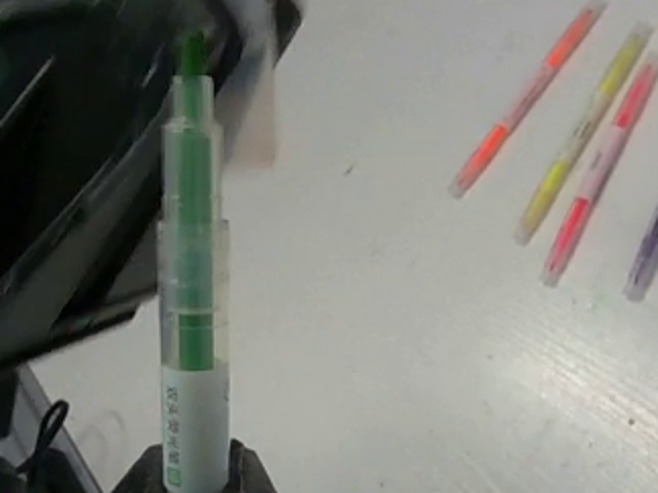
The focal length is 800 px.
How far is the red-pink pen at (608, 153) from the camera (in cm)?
48.7
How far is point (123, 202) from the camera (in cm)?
13.8
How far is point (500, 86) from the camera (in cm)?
53.6
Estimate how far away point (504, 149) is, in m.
0.517
